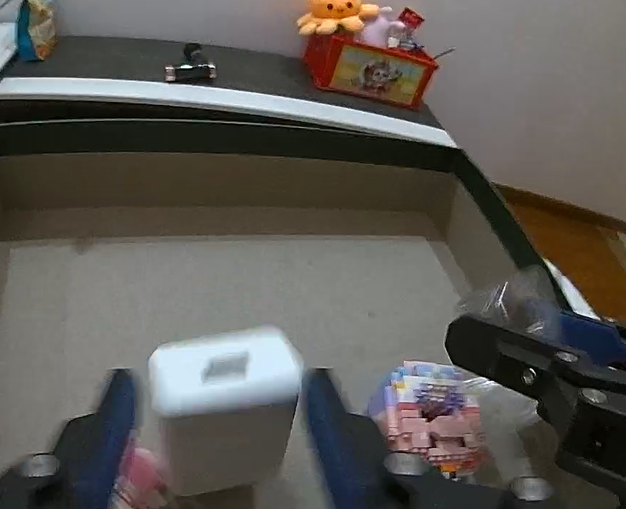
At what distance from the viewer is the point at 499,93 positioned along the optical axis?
149.5cm

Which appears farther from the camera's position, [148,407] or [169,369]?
[148,407]

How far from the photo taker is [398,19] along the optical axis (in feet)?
3.951

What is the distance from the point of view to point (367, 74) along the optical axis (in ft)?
3.687

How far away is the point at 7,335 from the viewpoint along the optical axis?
153 mm

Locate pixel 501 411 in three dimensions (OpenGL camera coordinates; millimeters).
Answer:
(100, -77, -202)

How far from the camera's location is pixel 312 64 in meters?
1.176

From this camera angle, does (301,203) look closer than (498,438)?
No

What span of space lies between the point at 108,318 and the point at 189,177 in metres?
0.083

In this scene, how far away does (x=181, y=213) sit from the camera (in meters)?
0.226

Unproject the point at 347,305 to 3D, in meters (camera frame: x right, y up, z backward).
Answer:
(0.018, -0.026, -0.228)

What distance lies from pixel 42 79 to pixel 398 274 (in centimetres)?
97.0

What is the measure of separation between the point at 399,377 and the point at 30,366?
0.504ft

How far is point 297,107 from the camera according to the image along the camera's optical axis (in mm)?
1018

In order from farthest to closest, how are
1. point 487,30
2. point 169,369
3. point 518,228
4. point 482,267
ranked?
point 487,30 → point 482,267 → point 518,228 → point 169,369

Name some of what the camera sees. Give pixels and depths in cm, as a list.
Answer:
- charger [224, 412]: 10.7 cm

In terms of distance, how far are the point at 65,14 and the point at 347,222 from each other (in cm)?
118.5

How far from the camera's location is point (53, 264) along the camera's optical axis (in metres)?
0.185
